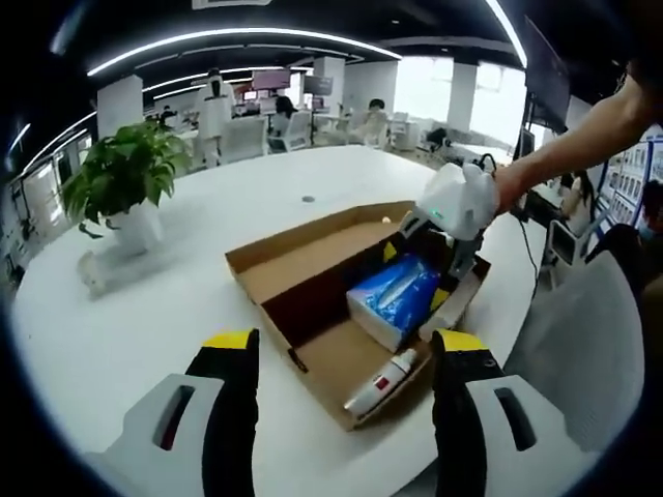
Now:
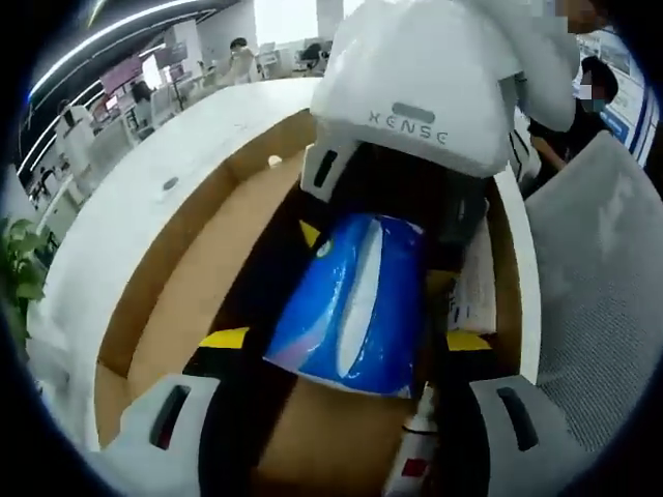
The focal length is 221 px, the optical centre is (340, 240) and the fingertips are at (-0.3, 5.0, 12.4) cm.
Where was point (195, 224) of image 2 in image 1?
[328, 229]
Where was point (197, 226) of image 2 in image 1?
[329, 231]
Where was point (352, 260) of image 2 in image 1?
[403, 273]
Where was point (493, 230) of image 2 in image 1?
[479, 281]
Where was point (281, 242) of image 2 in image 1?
[371, 256]
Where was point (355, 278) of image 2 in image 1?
[402, 283]
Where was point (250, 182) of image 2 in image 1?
[366, 225]
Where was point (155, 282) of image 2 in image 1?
[292, 243]
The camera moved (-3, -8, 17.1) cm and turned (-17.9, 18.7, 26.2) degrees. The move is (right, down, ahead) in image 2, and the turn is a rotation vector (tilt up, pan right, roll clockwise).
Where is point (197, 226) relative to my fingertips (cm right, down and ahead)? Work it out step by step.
Same point in image 1: (329, 231)
Lens distortion: too large to triangulate
Depth ~ 20.2 cm
Right of the camera ~ -15.6 cm
Down from the camera ~ -1.6 cm
Offset = (right, down, depth) - fingertips = (-15.6, -1.6, 20.2) - (-0.3, 5.0, 12.4) = (-15.3, -6.6, 7.8) cm
Would closing now pinch that exact spot? no
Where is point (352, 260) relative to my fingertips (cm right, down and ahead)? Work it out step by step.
Same point in image 1: (403, 273)
Lens distortion: small
With the camera's turn undone = (403, 273) rotated by (17.9, -18.7, -26.2) degrees = (324, 191)
Disparity in y = 191 - 260 = -69 px
Pixels from centre = 191 - 240 = -49 px
Depth = (focal length * move down - pixels from centre * move ahead) / disparity = (221 * (-8) - (-49) * 17.1) / (-69) = (-1768 - (-837.9)) / (-69) = -930.1 / (-69) = 13.5 cm
Right of the camera = (x - centre x) * depth / focal length = (352 - 340) * 13.5 / 221 = 0.7 cm
Down from the camera = (y - centre y) * depth / focal length = (260 - 240) * 13.5 / 221 = 1.2 cm
Offset = (right, down, depth) - fingertips = (0.7, 1.2, 13.5) - (-0.3, 5.0, 12.4) = (1.0, -3.8, 1.1) cm
Would closing now pinch that exact spot? no
